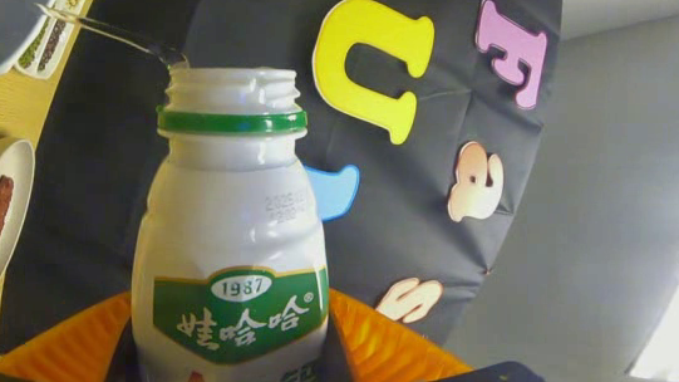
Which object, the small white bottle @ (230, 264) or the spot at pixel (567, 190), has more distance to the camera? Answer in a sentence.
The farther one is the spot at pixel (567, 190).
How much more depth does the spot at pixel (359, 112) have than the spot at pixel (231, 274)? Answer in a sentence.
The spot at pixel (359, 112) is 75.5 cm farther back.
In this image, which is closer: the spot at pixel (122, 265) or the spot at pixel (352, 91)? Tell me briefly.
Going with the spot at pixel (122, 265).
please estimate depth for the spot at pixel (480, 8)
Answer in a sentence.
I'd estimate 96.5 cm.
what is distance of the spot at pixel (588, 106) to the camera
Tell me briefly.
Estimated at 119.5 cm.
